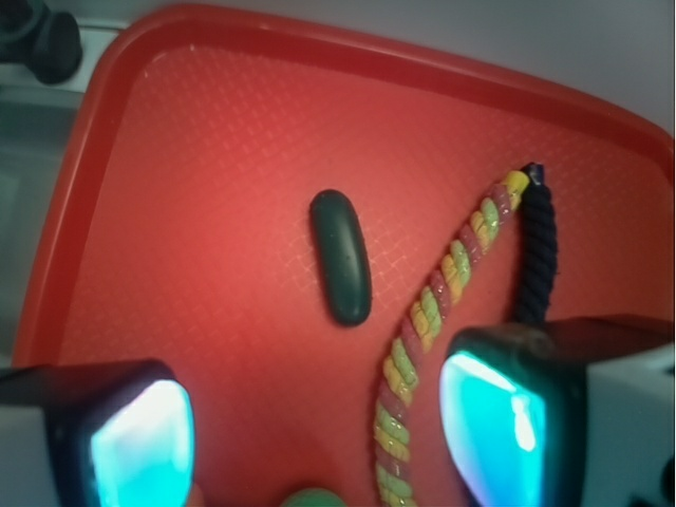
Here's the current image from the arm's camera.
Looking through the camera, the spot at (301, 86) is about twenty-one centimetres away.
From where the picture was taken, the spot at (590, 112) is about twenty centimetres away.
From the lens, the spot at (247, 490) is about eighteen centimetres away.
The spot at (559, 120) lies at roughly twenty-one centimetres from the camera.
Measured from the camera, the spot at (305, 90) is twenty-one centimetres away.
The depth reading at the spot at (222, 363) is eighteen centimetres.
